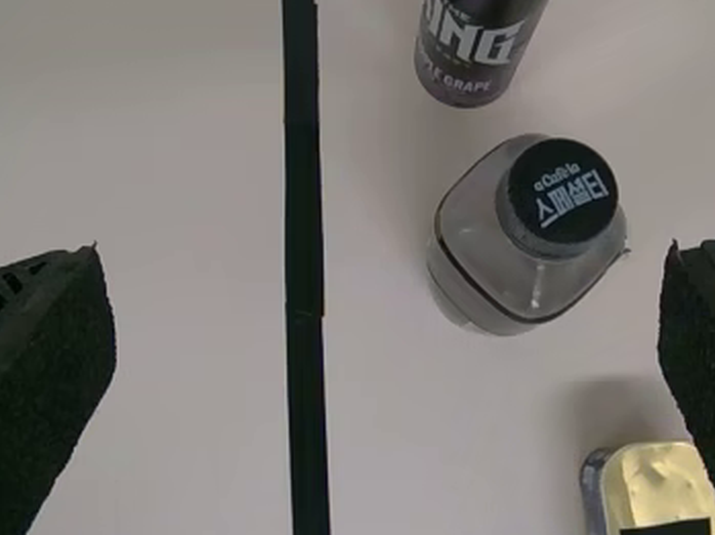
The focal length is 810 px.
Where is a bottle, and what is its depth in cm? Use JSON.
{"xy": [531, 222], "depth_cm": 26.9}
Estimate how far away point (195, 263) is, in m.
0.416
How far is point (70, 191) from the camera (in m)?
0.418
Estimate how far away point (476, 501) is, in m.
0.401
